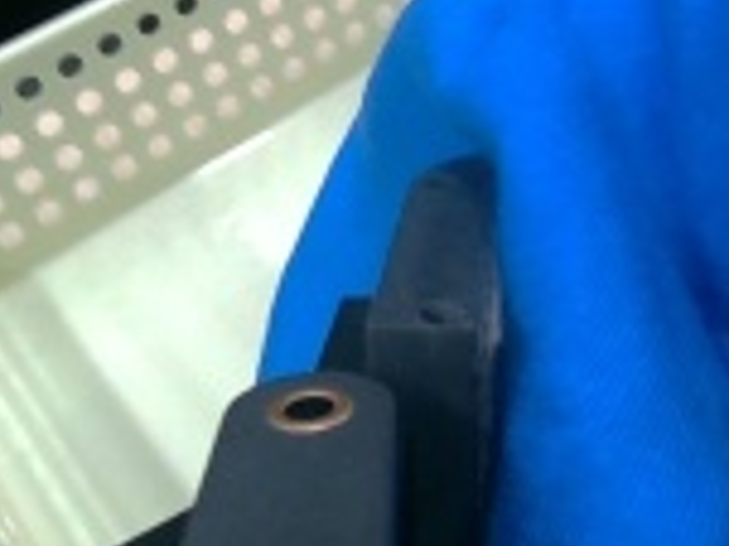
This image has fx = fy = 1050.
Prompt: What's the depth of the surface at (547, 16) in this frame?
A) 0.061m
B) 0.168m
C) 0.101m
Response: C

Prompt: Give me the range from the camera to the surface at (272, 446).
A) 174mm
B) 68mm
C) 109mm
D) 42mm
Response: B

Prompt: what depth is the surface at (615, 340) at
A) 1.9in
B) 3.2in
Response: B

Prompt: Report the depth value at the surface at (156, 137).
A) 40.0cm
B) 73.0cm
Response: A

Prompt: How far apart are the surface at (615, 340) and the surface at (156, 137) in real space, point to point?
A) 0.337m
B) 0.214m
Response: A

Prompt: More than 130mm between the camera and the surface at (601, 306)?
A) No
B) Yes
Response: A

